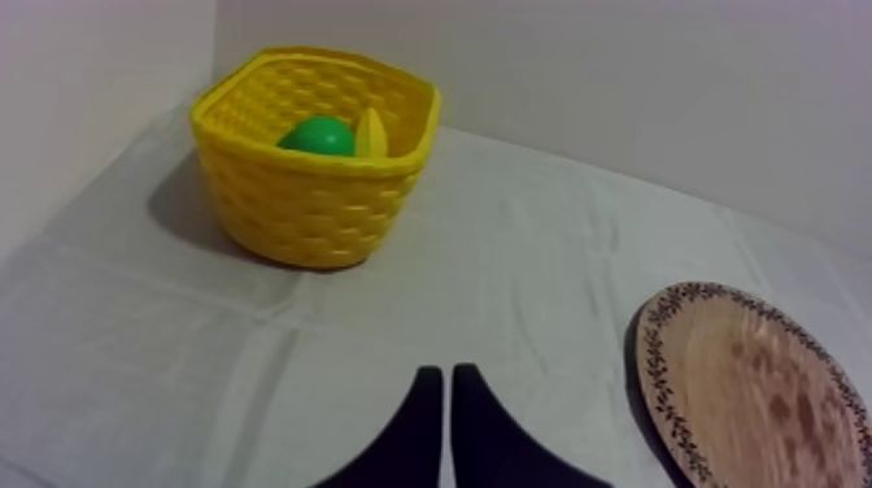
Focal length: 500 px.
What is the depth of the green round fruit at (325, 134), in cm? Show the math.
Actual span ≈ 5.9 cm
Edge pixels: (289, 132), (354, 137)
Apparent span = sqrt((354 - 289)^2 + (137 - 132)^2) = 65 px
Depth = focal length * actual span / apparent span = 500 * 5.9 / 65 = 45.4 cm
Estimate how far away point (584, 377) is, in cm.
35.5
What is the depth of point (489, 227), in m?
0.490
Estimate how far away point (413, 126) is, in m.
0.457
